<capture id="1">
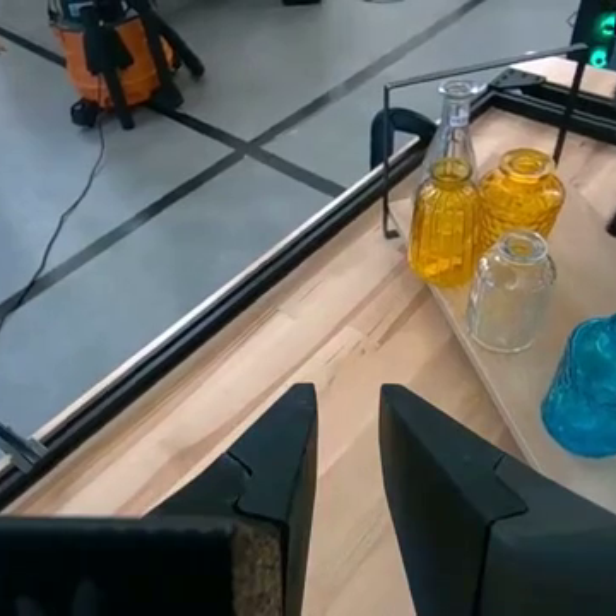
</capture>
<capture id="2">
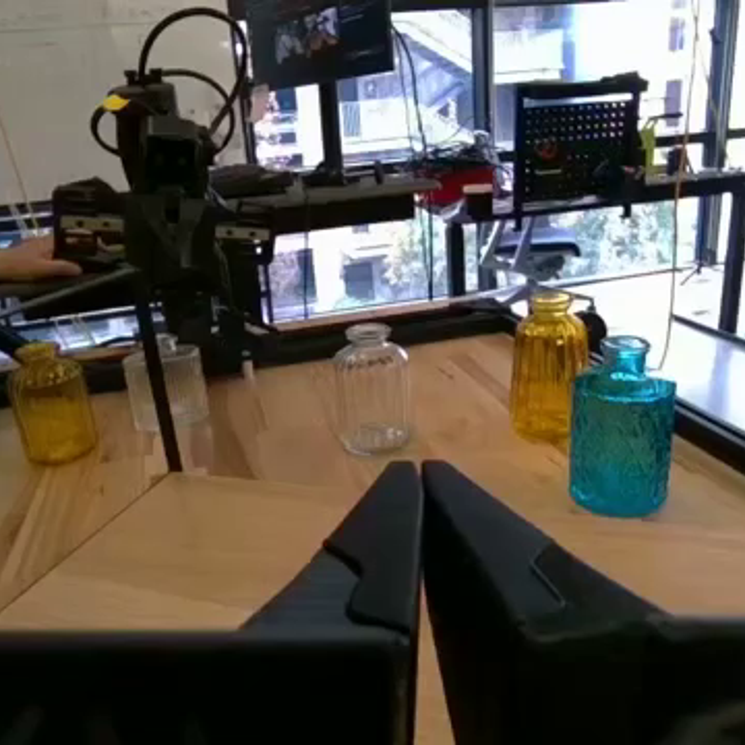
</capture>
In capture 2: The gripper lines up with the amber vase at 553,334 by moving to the right.
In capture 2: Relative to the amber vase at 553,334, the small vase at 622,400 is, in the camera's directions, 10 mm to the right, 48 mm down and 112 mm back.
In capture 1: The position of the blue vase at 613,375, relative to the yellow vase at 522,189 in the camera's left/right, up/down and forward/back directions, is 4 mm to the right, 143 mm down and 130 mm back.
